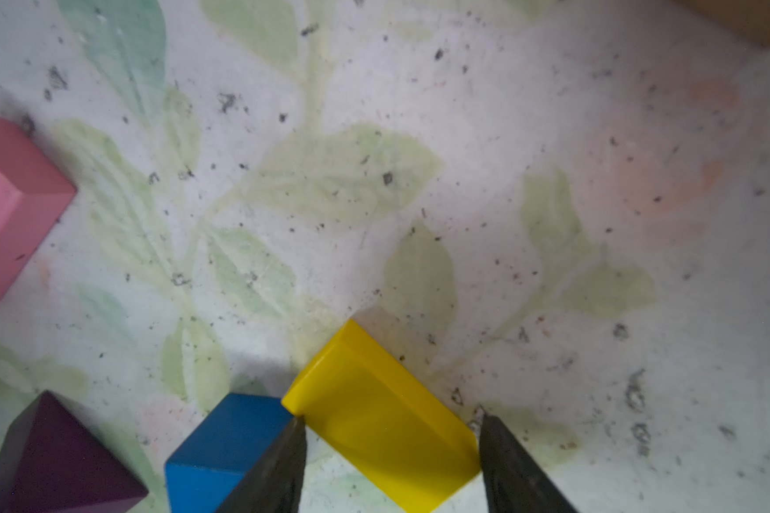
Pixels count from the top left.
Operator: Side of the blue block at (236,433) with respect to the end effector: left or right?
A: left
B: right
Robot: A
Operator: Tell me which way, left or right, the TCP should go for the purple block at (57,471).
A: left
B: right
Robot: A
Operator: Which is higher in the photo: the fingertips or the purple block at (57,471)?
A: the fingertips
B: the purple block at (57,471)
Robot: A
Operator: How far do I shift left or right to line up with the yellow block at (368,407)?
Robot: 0.7 cm left
